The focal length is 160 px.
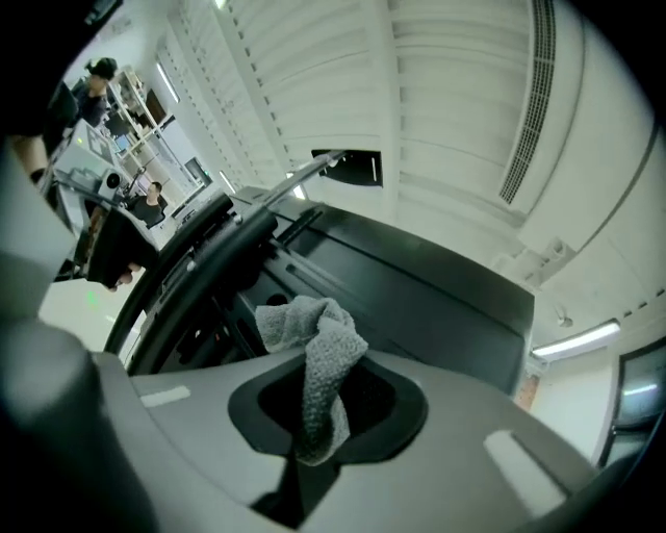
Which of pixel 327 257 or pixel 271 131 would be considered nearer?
pixel 327 257

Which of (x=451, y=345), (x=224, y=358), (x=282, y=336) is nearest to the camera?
(x=282, y=336)

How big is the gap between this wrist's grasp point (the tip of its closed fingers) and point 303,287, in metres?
0.082

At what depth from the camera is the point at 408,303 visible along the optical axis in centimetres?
22.5

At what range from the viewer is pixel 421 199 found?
1.410m

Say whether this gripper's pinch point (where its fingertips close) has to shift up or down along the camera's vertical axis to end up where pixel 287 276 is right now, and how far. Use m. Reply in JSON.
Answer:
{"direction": "up", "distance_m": 0.038}

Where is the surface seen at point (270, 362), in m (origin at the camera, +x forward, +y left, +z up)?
(0.071, 0.033, -0.051)

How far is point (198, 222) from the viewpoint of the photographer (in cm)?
29.3

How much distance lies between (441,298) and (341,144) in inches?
72.99

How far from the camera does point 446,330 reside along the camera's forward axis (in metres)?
0.187

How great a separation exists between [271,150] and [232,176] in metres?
2.889

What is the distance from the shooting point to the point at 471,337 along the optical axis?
0.172m

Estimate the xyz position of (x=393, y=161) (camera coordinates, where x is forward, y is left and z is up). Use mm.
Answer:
(1204, -539, 909)

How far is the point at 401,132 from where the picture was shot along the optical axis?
1043mm

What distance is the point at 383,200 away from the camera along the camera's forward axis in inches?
63.34

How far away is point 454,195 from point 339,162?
1.317 metres

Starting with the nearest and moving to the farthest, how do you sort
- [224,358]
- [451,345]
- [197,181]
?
1. [451,345]
2. [224,358]
3. [197,181]

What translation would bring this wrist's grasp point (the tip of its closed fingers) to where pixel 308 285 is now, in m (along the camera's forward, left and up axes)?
(0.073, 0.021, 0.028)

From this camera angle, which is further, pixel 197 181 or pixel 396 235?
pixel 197 181

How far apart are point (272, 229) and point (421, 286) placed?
25.6cm

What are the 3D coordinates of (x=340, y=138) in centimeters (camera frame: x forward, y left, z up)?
(142.4, -8.3, 134.1)

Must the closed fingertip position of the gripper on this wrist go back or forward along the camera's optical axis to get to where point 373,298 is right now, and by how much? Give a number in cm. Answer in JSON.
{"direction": "forward", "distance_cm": 13.3}

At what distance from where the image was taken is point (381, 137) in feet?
3.481

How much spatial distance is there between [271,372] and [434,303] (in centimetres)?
24.1

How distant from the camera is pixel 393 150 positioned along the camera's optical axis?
111.5 cm

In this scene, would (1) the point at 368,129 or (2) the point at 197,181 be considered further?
(2) the point at 197,181

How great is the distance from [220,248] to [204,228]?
20.9cm
